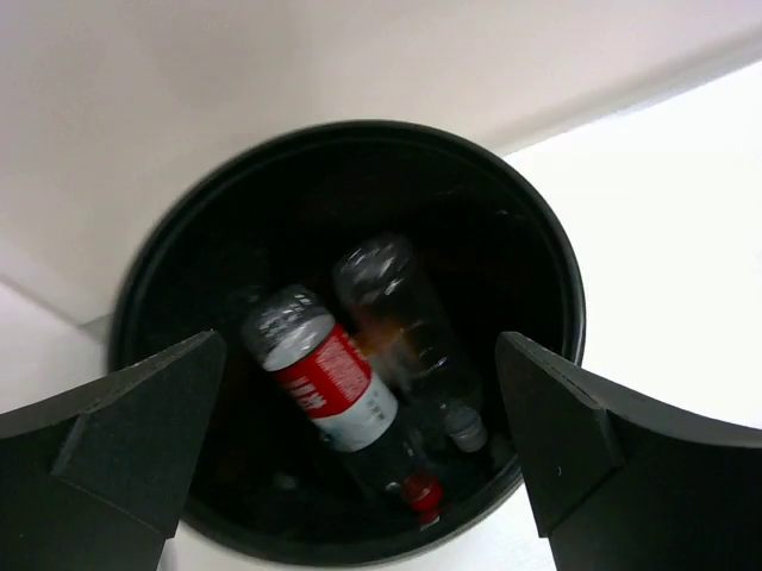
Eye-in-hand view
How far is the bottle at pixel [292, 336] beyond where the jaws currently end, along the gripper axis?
10.5 cm

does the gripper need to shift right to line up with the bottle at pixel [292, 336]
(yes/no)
No

